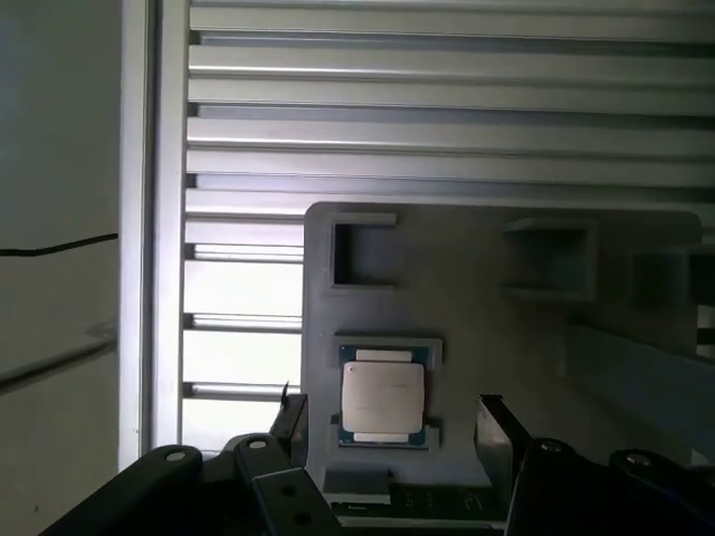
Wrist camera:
Could you estimate how far the point at x=651, y=105 is from the camera, in centimetres? Round it. Answer in a sentence.

Judging by eye, the point at x=651, y=105 is 24 cm from the camera.

Point to the cpu, then give the depth in centimetres.

x=383, y=400, 23 cm

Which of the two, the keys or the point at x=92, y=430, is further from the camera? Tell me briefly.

This photo doesn't show any keys.

quick check: the point at x=20, y=235 or the point at x=384, y=465 closer to cam? Answer in a sentence.

Between the point at x=20, y=235 and the point at x=384, y=465, the lens is nearest to the point at x=384, y=465.

